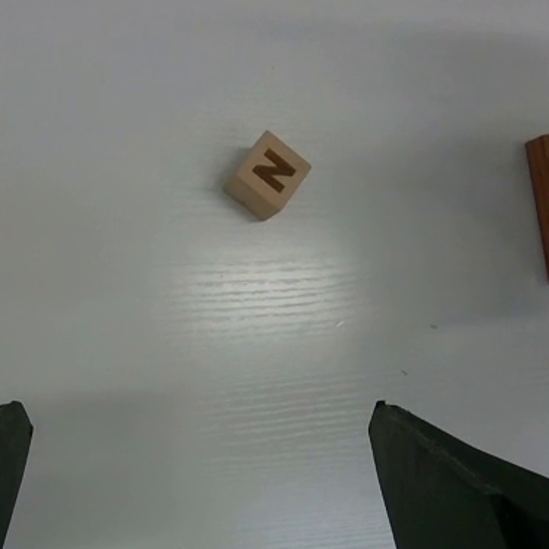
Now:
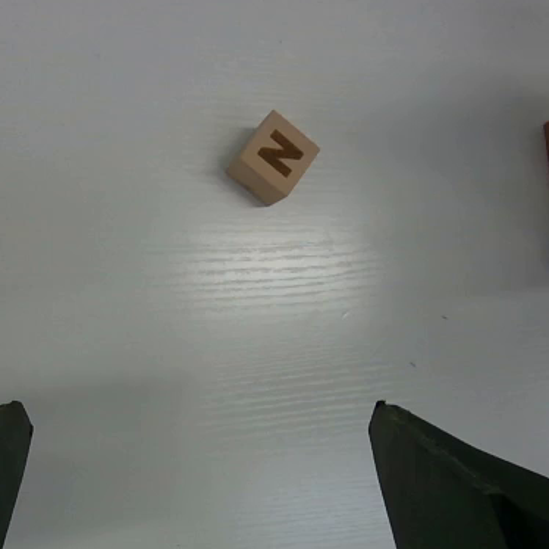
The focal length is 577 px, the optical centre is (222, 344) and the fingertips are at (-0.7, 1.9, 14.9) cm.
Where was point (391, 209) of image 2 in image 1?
[380, 224]
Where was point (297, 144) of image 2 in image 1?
[290, 162]
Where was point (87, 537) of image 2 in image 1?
out of view
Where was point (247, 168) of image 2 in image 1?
[242, 184]
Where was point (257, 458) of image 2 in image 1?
[254, 464]
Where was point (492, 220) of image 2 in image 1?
[478, 235]
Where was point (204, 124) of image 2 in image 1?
[202, 143]
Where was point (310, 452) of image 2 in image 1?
[306, 458]
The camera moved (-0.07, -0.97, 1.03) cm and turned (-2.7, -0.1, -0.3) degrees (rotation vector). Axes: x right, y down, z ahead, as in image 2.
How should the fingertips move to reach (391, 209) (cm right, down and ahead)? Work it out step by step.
Same point in image 1: (380, 224)
Lens distortion: small
Without the rotation = (380, 224) rotated by (2.7, 0.1, 0.3) degrees = (384, 196)
Disparity in y = 196 - 209 = -13 px
Pixels from centre = 196 - 344 = -148 px
Depth = (focal length * move down - pixels from centre * move ahead) / disparity = (577 * (-0.97) - (-148) * 1.03) / (-13) = (-559.69 - (-152.44)) / (-13) = -407.25 / (-13) = 31.3 cm
Right of the camera = (x - centre x) * depth / focal length = (391 - 222) * 31.3 / 577 = 9.2 cm
Down from the camera = (y - centre y) * depth / focal length = (209 - 344) * 31.3 / 577 = -7.3 cm
Offset = (right, down, depth) - fingertips = (9.2, -7.3, 31.3) - (-0.7, 1.9, 14.9) = (9.9, -9.2, 16.4) cm
Is that point where the fingertips would close? no
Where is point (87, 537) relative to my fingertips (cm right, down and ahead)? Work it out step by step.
Same point in image 1: out of view, so can't triangulate
Depth ~ 29.6 cm
Right of the camera = (x - centre x) * depth / focal length = (87 - 222) * 29.6 / 577 = -6.9 cm
Down from the camera = (y - centre y) * depth / focal length = (537 - 344) * 29.6 / 577 = 9.9 cm
Offset = (right, down, depth) - fingertips = (-6.9, 9.9, 29.6) - (-0.7, 1.9, 14.9) = (-6.2, 8.0, 14.7) cm
Is that point where the fingertips would close? no
